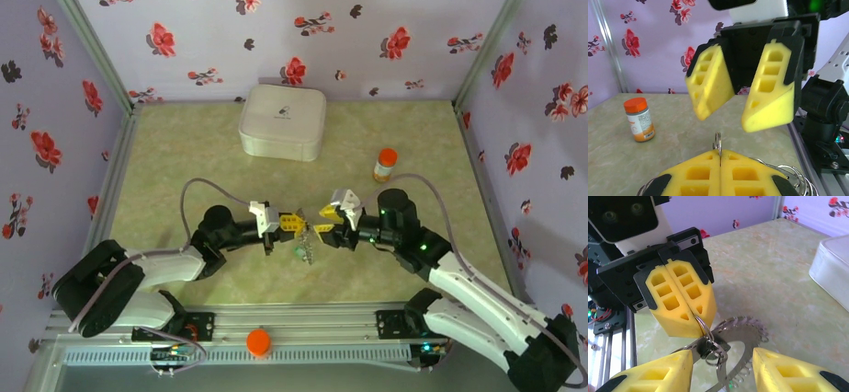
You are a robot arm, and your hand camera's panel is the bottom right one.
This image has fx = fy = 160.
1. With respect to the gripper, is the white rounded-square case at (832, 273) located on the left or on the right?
Right
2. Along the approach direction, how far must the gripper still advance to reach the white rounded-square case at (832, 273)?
Around 0.281 m
